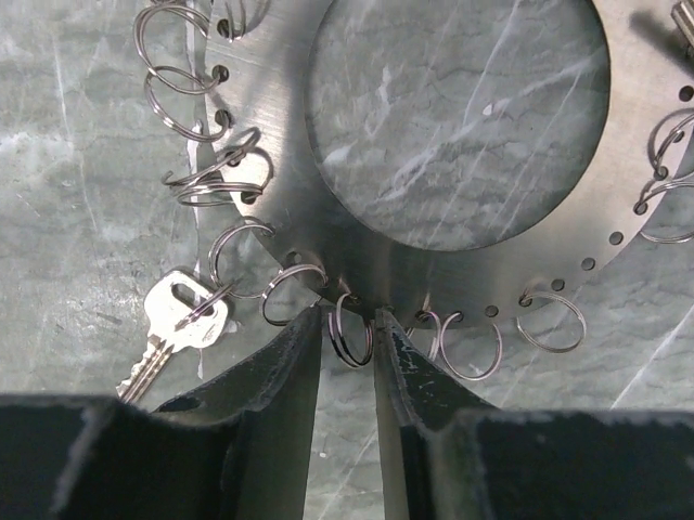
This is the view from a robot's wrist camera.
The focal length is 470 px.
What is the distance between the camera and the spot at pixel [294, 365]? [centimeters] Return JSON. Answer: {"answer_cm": 9.8}
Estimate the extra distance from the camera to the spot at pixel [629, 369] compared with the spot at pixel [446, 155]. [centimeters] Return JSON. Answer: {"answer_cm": 2.4}
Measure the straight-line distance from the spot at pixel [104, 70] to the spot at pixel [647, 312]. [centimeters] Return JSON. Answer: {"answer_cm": 18.5}
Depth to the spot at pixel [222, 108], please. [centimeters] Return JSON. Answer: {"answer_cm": 13.3}
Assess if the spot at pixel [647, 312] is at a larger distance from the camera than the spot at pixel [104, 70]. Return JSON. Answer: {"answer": true}
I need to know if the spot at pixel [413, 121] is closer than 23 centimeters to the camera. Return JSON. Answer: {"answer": true}
